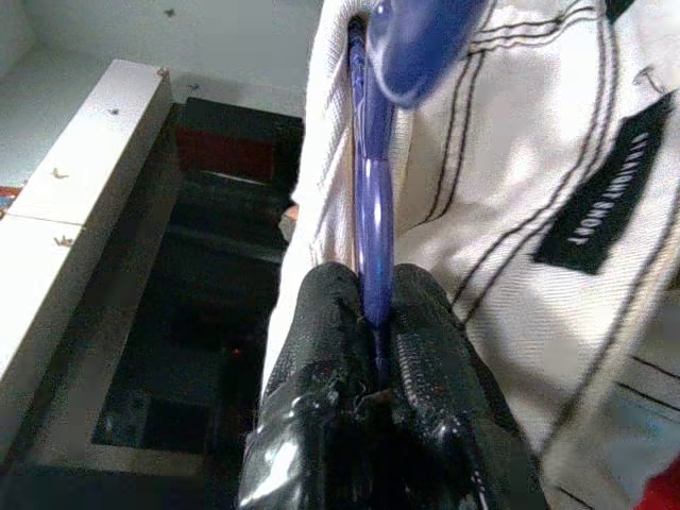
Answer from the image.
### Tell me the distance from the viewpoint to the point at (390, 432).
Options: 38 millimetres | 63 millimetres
63 millimetres

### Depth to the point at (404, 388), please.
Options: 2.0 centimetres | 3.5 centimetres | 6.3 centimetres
6.3 centimetres

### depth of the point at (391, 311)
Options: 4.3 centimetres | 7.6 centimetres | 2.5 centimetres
7.6 centimetres

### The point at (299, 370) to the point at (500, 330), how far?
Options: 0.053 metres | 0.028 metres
0.053 metres

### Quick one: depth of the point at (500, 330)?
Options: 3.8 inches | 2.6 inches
3.8 inches

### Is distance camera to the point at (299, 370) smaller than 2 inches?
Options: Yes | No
No

